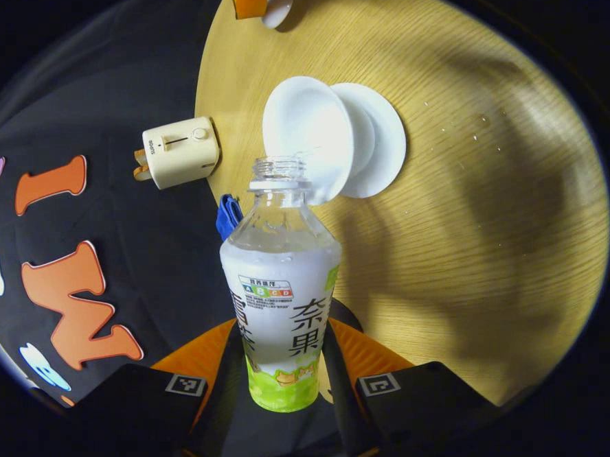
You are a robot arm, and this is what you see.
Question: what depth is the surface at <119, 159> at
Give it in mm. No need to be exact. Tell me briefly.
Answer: 436 mm.

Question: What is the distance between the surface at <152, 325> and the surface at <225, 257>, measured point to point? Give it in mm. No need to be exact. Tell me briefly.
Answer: Just about 502 mm.

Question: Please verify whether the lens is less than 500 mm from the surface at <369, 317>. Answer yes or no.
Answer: Yes.

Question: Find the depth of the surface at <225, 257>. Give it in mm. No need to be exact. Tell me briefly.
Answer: 90 mm, roughly.

